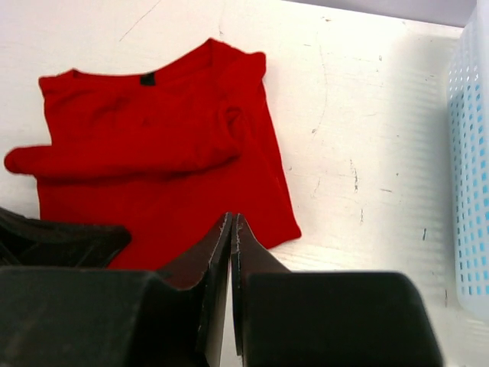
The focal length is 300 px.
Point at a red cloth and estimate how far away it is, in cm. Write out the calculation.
Location: (170, 154)
Opposite edges: (37, 184), (274, 136)
Size in pixels = √((274 - 37)² + (184 - 136)²) = 242 px
Actual size ≈ 24.2 cm
Distance = focal length × actual size / size in pixels = 300 × 24.2 / 242 = 30.0 cm
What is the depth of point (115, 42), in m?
0.352
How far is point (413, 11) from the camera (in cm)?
37.4
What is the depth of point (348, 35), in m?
0.364
